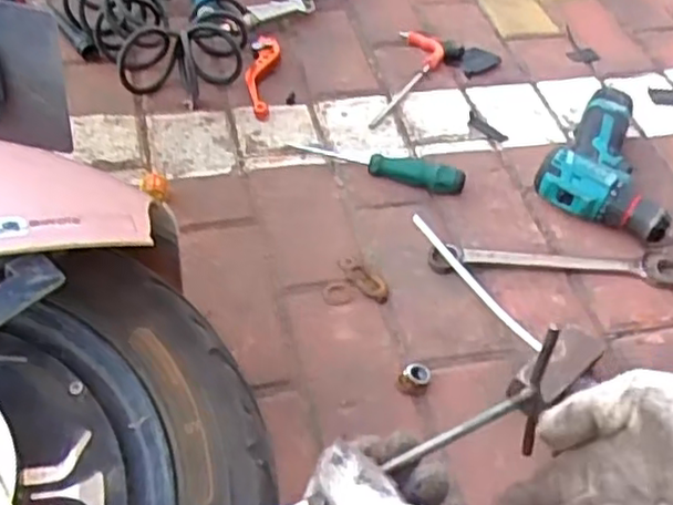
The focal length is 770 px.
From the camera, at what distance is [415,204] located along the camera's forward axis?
2.702 feet

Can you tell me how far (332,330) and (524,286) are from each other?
0.198m

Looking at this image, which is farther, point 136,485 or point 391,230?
point 391,230

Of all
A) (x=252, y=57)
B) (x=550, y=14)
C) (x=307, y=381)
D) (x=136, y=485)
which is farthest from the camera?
(x=550, y=14)

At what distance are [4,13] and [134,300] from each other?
0.764 ft

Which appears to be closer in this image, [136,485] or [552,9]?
[136,485]

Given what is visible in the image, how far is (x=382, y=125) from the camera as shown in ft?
2.992

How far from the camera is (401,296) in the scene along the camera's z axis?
28.92 inches

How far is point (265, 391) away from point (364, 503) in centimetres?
30.9

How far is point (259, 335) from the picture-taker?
69.8 cm

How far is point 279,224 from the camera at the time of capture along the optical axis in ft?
2.602

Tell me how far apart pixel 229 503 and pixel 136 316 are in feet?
0.407

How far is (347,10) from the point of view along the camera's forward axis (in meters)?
1.093

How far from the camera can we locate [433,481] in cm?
39.9

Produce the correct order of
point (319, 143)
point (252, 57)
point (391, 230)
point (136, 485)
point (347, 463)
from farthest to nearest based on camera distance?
1. point (252, 57)
2. point (319, 143)
3. point (391, 230)
4. point (136, 485)
5. point (347, 463)

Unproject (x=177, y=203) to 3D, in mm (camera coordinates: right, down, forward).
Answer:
(-165, -51, 800)

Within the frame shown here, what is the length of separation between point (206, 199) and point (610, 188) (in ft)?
1.370

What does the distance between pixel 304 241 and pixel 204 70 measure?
1.051 ft

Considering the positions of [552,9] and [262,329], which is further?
[552,9]

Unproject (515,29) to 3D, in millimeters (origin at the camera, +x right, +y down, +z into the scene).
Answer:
(253, -316, 1087)

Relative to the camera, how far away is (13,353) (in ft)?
1.422

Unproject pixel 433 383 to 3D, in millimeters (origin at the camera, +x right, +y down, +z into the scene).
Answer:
(84, 114, 667)

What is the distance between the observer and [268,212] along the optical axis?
802 millimetres
